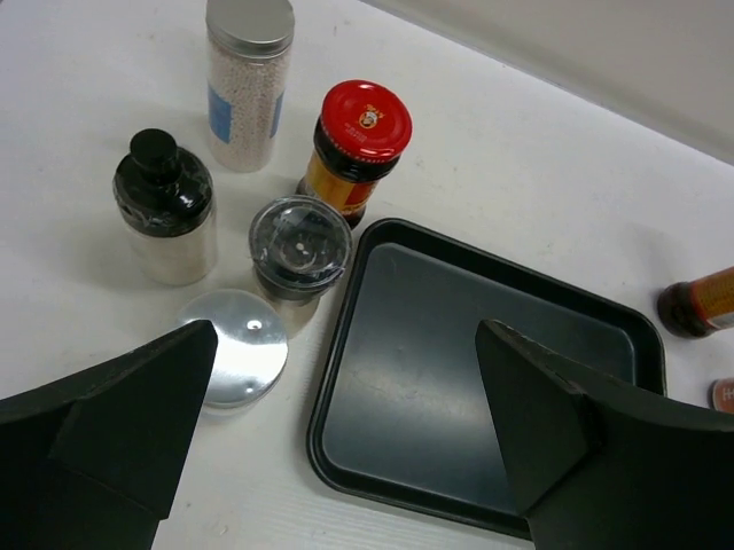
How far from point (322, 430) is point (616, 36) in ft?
1.92

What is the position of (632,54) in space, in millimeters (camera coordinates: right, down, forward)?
(353, -293, 569)

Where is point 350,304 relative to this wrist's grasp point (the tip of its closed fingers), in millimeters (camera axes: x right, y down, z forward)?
(-2, 3, 233)

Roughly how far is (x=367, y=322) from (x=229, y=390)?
0.20 meters

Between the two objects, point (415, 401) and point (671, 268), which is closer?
point (415, 401)

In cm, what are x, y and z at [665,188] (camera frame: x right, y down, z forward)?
(41.2, -12.5, 59.3)

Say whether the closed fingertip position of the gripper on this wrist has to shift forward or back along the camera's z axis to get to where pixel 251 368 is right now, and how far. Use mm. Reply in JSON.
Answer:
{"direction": "forward", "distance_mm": 66}

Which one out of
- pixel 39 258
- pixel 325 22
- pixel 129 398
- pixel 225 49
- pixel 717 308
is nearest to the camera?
pixel 129 398

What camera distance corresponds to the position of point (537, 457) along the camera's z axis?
99mm

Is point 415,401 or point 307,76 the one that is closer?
point 415,401

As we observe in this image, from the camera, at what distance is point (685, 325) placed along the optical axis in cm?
48.4

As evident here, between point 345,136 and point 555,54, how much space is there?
0.45 m

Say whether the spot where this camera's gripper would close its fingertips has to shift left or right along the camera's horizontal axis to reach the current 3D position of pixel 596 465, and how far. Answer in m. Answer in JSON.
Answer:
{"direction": "right", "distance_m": 0.045}

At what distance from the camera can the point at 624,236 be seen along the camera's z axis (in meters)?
0.54

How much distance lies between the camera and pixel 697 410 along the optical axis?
2.92 inches

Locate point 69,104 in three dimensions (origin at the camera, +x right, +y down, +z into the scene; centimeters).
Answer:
(-25.6, -15.7, 39.1)

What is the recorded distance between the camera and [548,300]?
18.33 inches

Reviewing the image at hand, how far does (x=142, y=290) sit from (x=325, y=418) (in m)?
0.18

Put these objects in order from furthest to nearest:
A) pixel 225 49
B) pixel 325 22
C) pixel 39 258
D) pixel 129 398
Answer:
pixel 325 22
pixel 39 258
pixel 225 49
pixel 129 398

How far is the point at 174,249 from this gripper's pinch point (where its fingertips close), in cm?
19.8

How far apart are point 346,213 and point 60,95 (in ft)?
0.91

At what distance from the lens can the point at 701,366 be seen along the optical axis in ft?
1.64

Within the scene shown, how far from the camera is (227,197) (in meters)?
0.40

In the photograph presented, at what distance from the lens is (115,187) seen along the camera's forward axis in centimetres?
26.8

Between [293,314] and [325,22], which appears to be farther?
[325,22]

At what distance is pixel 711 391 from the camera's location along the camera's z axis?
0.49m

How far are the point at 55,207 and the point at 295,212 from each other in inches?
8.90
